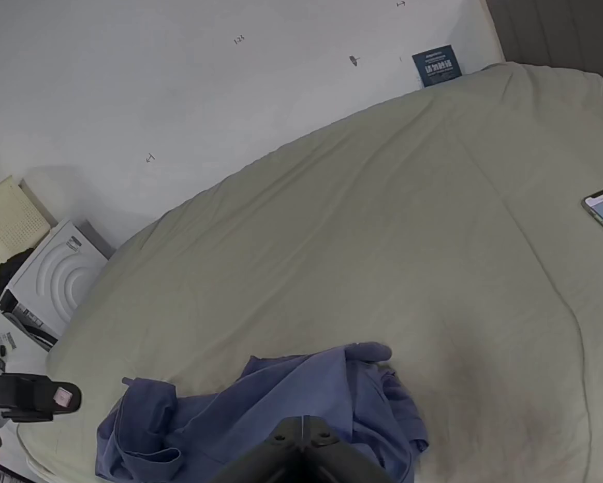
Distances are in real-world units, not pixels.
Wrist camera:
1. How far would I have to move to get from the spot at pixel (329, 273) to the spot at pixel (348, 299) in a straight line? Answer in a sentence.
In the real scene, the spot at pixel (329, 273) and the spot at pixel (348, 299) are separated by 0.061 metres, point to point.
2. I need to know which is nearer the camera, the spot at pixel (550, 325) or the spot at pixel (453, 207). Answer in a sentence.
Comparing how far the spot at pixel (550, 325) and the spot at pixel (453, 207) are from the camera, the nearer is the spot at pixel (550, 325).
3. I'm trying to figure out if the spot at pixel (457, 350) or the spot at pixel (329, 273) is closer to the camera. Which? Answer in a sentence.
Of the spot at pixel (329, 273) and the spot at pixel (457, 350), the one nearer the lens is the spot at pixel (457, 350).
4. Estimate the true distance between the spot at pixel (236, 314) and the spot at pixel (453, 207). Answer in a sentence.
The real-world distance between the spot at pixel (236, 314) and the spot at pixel (453, 207) is approximately 0.354 metres.
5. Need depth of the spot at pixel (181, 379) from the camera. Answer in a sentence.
The estimated depth of the spot at pixel (181, 379) from the camera is 0.376 metres.
